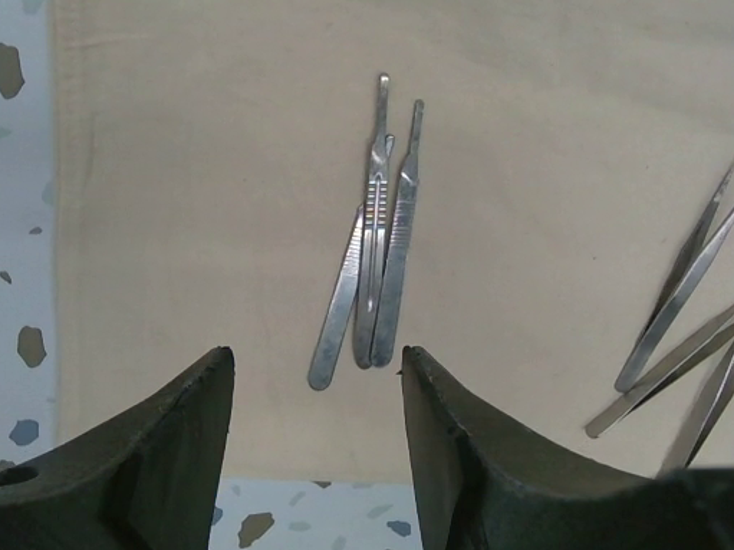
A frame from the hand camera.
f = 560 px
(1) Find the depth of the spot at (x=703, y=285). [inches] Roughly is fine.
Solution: Roughly 11 in
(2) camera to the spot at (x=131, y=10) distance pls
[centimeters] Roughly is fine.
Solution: Roughly 21 cm
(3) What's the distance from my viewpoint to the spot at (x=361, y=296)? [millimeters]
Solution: Roughly 262 mm
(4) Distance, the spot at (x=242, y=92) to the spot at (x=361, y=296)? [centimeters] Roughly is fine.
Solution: Roughly 10 cm
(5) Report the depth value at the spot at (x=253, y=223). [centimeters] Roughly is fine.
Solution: Roughly 24 cm
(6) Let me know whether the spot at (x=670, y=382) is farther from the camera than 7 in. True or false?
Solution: True
